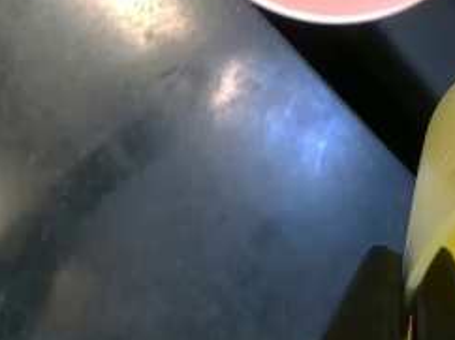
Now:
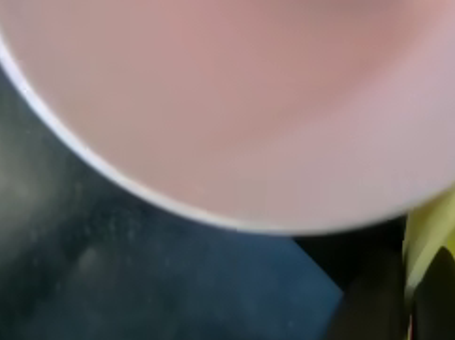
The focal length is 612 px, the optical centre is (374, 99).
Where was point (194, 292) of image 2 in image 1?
[231, 177]
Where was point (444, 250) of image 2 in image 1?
on the gripper
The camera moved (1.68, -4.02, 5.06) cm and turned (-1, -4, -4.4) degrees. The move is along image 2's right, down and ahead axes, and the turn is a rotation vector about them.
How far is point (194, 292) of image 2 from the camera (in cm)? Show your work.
Same point in image 1: (231, 177)
Lens distortion: small
Corrected for the turn = (231, 177) rotated by (1, 4, 4.4) degrees = (271, 156)
Parallax in y = 156 - 292 = -136 px
Pixels from centre = 156 - 99 = 57 px
Depth = (focal length · move down - pixels from centre · move ahead) / parallax = (612 · (-4.02) - 57 · 5.06) / (-136) = (-2460.24 - 288.42) / (-136) = -2748.66 / (-136) = 20.2 cm
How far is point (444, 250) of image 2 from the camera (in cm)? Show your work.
Same point in image 1: it moves with the camera, so can't triangulate
Estimated depth ≈ 9.4 cm
